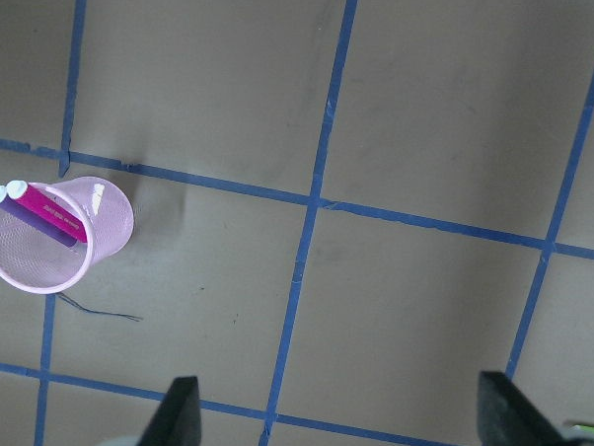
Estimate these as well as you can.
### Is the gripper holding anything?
No, nothing is visible between the gripper's fingers.

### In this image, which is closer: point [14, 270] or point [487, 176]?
Point [14, 270].

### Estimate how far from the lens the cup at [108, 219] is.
16 inches.

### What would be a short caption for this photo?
Tipped cup of markers on a blue-taped grid

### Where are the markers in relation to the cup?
The markers are inside the cup, which is lying on its side.

